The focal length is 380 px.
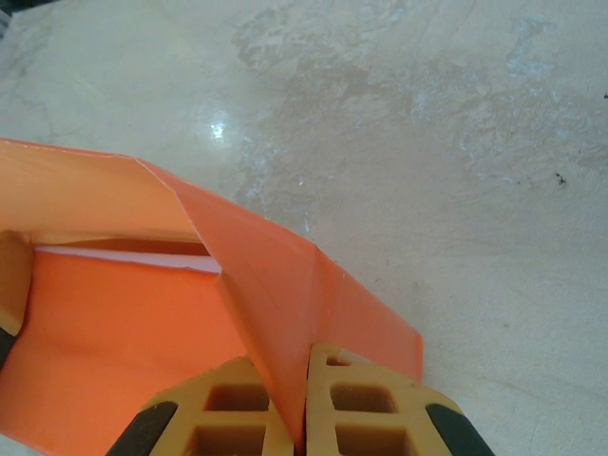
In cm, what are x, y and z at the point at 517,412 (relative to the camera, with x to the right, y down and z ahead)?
(12.8, 11.1, 22.0)

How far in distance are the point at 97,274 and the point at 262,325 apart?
4.33 inches

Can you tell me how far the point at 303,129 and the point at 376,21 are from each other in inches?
4.98

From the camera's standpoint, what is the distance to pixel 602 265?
9.01 inches

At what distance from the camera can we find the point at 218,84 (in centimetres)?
39.6

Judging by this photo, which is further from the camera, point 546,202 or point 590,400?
point 546,202

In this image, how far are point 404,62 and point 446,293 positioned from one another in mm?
202

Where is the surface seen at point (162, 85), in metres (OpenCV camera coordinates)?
(-0.159, -0.160, 0.427)

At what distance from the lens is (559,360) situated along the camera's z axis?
0.221 meters

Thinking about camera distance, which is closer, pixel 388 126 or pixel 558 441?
pixel 558 441

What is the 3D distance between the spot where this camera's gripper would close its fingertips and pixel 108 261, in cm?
10.2

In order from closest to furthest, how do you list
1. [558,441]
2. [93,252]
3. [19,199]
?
1. [19,199]
2. [93,252]
3. [558,441]

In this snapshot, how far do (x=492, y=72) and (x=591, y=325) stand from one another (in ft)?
0.643

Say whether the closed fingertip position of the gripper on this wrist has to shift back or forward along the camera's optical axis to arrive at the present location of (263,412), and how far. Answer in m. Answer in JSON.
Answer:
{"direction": "back", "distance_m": 0.032}

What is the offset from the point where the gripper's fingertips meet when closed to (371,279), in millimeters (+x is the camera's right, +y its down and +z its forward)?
(51, 6, 181)

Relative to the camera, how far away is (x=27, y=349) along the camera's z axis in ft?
0.478

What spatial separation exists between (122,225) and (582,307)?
10.14 inches

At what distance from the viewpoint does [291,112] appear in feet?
1.148

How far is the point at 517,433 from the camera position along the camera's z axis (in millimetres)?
217

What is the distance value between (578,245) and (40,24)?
74.6 centimetres

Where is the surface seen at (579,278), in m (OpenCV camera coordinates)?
(0.173, 0.033, 0.231)

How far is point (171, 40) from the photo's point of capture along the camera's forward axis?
0.449 metres

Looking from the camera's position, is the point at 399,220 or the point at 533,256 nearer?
the point at 533,256

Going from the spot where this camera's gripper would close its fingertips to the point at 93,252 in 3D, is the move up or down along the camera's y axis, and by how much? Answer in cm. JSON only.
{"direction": "up", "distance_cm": 2.3}

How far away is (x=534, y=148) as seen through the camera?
0.265 m

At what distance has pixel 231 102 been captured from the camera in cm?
38.1

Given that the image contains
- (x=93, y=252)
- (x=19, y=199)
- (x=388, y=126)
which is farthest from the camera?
(x=388, y=126)
